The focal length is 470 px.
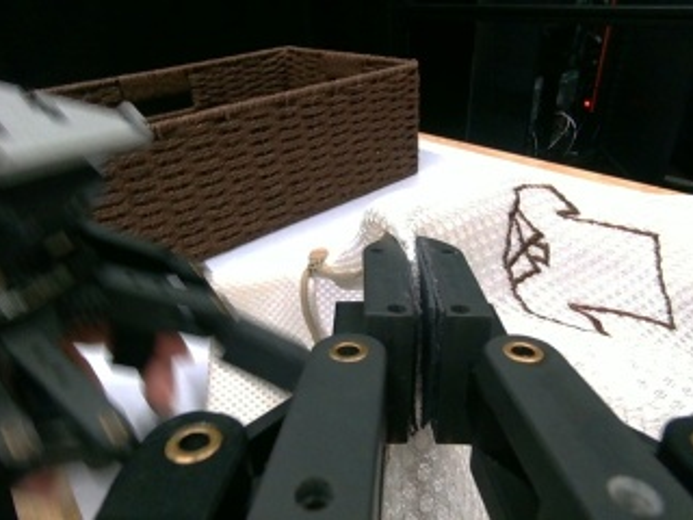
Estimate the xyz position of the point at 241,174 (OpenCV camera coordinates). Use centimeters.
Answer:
(-8.8, -7.2, 40.1)

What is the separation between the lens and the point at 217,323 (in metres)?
0.192

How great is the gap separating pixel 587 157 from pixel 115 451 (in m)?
1.905

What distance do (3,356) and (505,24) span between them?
4.904 ft

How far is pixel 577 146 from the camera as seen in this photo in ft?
5.761

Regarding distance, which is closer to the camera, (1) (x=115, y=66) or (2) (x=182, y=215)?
(2) (x=182, y=215)

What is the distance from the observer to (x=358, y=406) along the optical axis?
0.196 ft

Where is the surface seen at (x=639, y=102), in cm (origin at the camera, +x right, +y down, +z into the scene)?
(93.9, -50.3, 145.5)

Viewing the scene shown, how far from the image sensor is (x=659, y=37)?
1.352 metres

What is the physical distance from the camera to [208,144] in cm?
37.6

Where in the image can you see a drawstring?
(310, 291)

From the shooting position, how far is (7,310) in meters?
0.148

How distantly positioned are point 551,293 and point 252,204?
0.937 feet

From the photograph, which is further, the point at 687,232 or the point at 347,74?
the point at 347,74

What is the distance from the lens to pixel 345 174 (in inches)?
18.49

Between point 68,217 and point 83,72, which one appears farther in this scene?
point 83,72

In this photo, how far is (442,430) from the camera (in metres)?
0.082

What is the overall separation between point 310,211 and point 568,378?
0.407 meters
